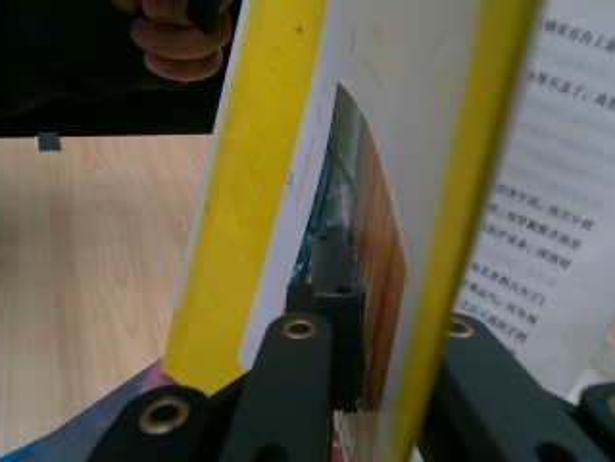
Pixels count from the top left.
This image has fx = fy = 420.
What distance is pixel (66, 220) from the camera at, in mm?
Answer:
363
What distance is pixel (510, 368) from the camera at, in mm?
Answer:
63
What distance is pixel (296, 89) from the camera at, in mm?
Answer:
151
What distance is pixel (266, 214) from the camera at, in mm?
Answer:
171
